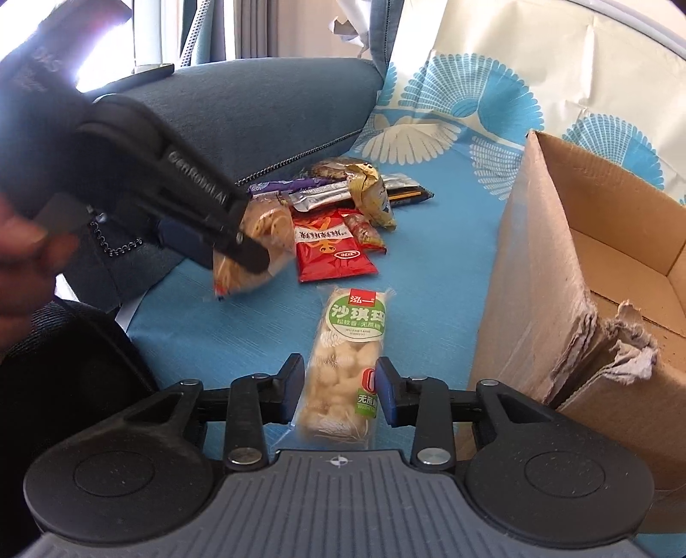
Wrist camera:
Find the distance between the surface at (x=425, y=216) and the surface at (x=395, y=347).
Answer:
0.199 meters
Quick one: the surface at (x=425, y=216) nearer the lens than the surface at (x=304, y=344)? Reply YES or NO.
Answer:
NO
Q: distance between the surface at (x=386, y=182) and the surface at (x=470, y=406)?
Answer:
0.312 meters
